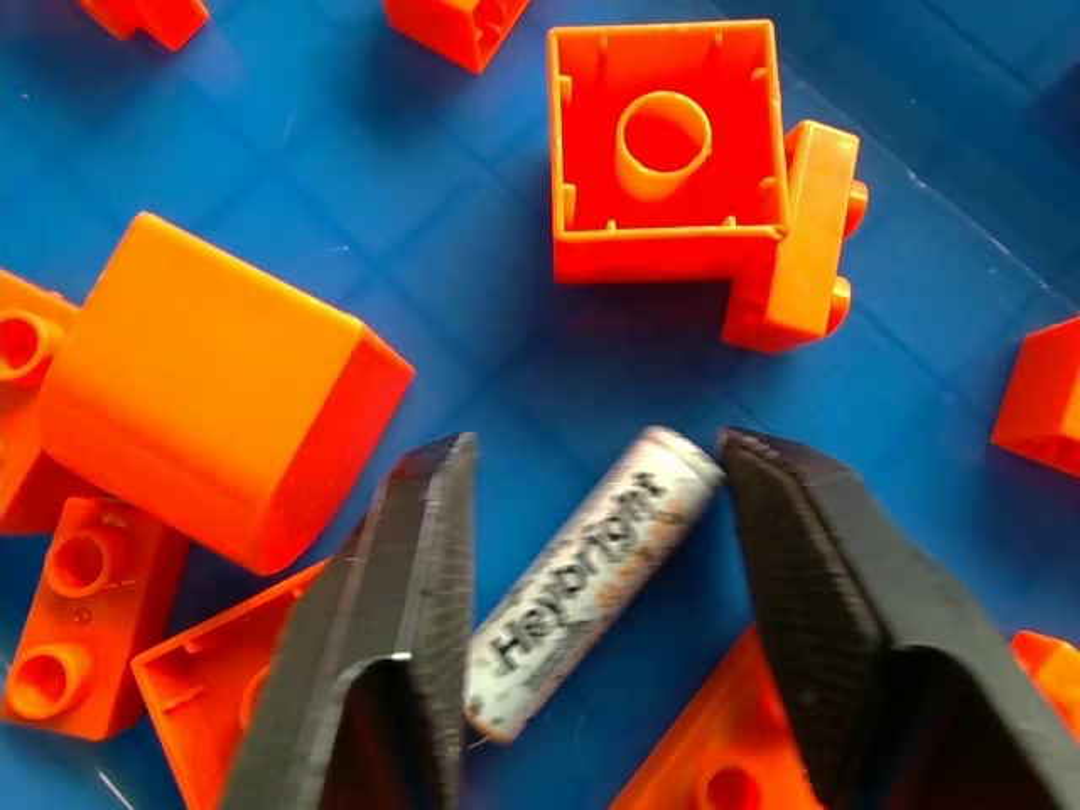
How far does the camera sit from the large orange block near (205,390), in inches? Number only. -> 3.4
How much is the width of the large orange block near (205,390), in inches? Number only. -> 1.7
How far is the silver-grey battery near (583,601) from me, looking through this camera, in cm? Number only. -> 9.3
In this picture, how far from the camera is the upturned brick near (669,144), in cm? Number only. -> 10.2
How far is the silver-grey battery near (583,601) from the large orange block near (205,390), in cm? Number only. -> 5.8
